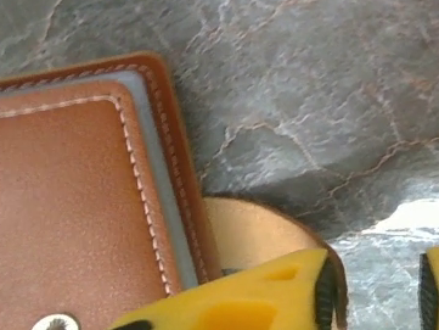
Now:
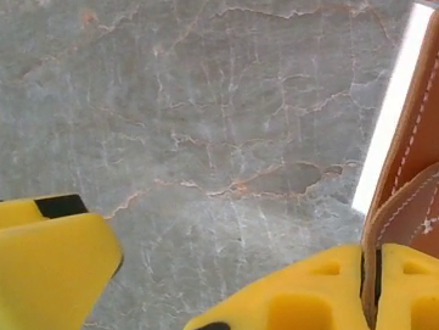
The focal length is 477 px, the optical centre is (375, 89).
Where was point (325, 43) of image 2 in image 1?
out of view
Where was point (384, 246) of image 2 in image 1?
on the gripper
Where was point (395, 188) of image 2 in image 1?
moved
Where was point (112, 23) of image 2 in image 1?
out of view
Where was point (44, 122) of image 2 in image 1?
out of view
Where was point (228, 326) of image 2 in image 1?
on the gripper
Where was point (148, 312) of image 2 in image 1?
out of view
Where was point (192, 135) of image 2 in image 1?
out of view
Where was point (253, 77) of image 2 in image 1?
out of view
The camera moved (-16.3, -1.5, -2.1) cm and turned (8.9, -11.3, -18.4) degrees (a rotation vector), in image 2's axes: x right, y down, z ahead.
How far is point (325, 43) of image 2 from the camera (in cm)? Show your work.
Match in image 1: out of view, so can't triangulate
Depth by eye: about 23.8 cm
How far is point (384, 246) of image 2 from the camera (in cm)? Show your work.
Match in image 1: it moves with the camera, so can't triangulate
Depth by eye: about 8.9 cm
